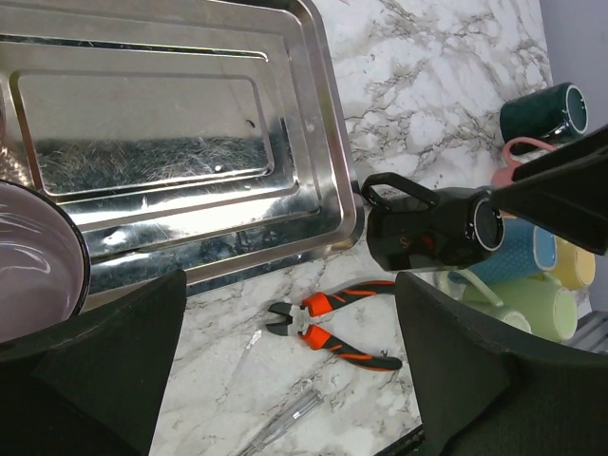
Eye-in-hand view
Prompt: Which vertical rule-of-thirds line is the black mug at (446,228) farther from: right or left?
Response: left

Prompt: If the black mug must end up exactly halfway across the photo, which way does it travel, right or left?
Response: left

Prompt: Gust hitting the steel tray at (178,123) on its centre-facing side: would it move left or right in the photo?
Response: left

